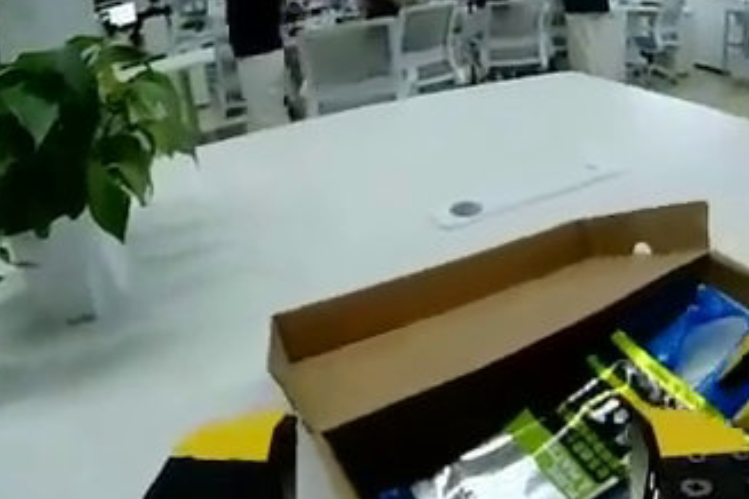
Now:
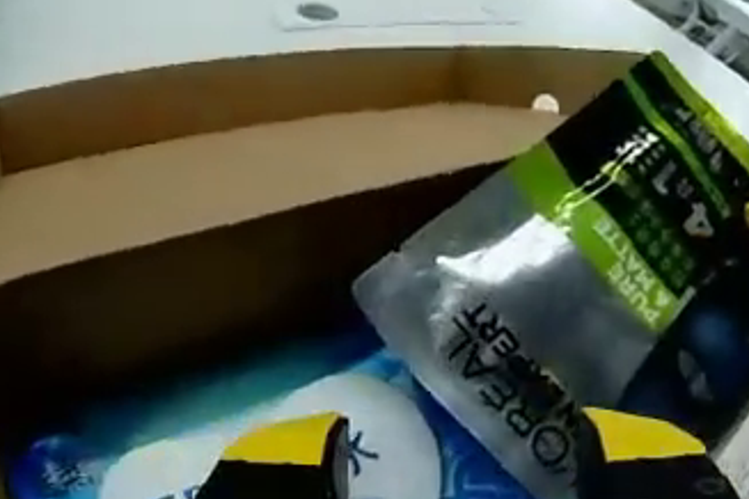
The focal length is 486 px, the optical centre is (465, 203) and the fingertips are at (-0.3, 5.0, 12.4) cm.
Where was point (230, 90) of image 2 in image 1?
[436, 289]
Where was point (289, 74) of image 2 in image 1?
[468, 271]
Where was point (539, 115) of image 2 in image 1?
[641, 260]
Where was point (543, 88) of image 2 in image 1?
[639, 238]
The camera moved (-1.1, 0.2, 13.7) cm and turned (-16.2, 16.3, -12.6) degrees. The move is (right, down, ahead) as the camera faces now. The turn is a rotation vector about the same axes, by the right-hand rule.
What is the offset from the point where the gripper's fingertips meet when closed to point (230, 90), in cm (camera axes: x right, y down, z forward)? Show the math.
Match in image 1: (436, 289)
Lens distortion: too large to triangulate
Estimated depth ~ 22.8 cm
Right of the camera ~ -12.3 cm
Down from the camera ~ -5.9 cm
Offset = (right, down, depth) - fingertips = (-12.3, -5.9, 22.8) - (-0.3, 5.0, 12.4) = (-12.0, -10.9, 10.4) cm
Would closing now pinch that exact spot? no
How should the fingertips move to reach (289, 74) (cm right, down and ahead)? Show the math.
Match in image 1: (468, 271)
Lens distortion: too large to triangulate
Estimated depth ~ 24.8 cm
Right of the camera ~ -9.7 cm
Down from the camera ~ -7.1 cm
Offset = (right, down, depth) - fingertips = (-9.7, -7.1, 24.8) - (-0.3, 5.0, 12.4) = (-9.4, -12.1, 12.4) cm
Would closing now pinch that exact spot? no
